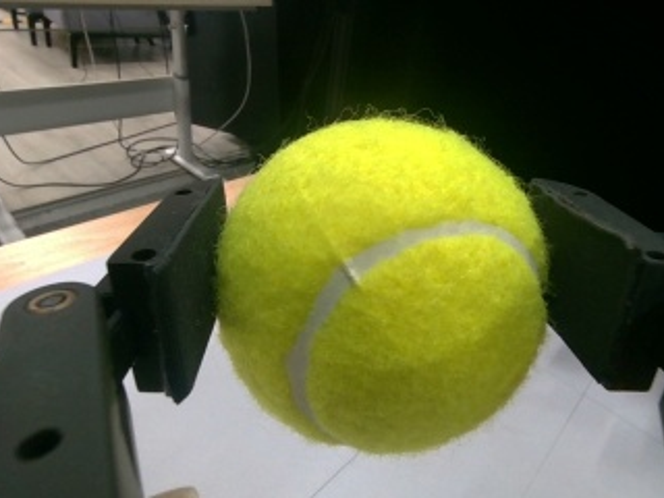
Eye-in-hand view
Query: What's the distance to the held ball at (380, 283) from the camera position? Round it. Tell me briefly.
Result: 6 centimetres from the camera.
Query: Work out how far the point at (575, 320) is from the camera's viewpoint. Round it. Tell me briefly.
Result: Roughly 9 centimetres.
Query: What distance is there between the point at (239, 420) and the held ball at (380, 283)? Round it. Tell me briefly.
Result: Around 28 centimetres.
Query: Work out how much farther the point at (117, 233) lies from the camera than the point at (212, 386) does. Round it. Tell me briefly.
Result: 18 centimetres farther.
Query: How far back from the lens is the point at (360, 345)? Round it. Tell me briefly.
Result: Somewhere near 6 centimetres.
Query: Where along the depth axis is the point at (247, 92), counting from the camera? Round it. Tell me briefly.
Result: I'd estimate 197 centimetres.
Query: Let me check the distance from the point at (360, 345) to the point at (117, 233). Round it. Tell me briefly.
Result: About 51 centimetres, straight-line.
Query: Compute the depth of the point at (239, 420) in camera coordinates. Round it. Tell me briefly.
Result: Somewhere near 30 centimetres.
